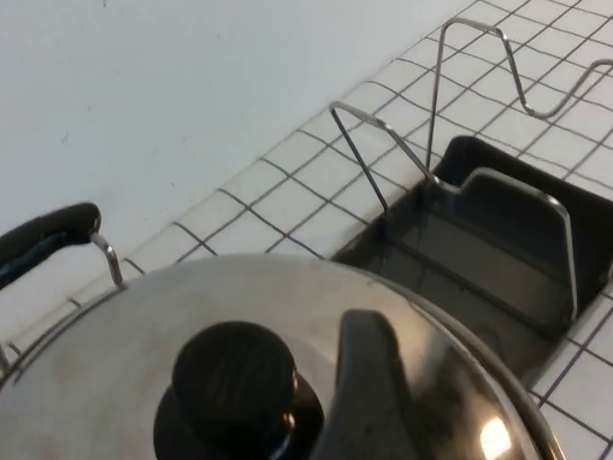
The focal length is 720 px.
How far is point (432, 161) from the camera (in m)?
0.62
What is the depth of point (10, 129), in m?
0.45
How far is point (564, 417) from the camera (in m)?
0.43
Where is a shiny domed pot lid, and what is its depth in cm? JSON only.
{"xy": [208, 360], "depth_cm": 22.7}
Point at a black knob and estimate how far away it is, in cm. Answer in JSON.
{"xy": [235, 384], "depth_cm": 22.0}
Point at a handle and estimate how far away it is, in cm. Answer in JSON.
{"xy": [7, 258], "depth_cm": 35.0}
